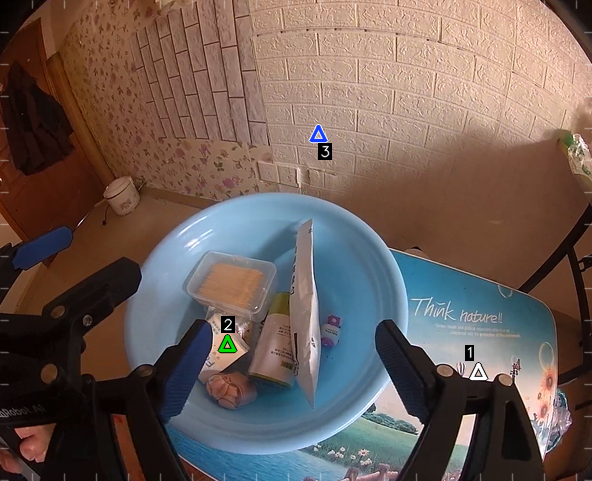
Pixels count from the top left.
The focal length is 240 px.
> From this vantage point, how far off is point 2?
0.199 m
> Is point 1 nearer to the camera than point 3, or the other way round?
point 1
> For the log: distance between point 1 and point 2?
0.293 m
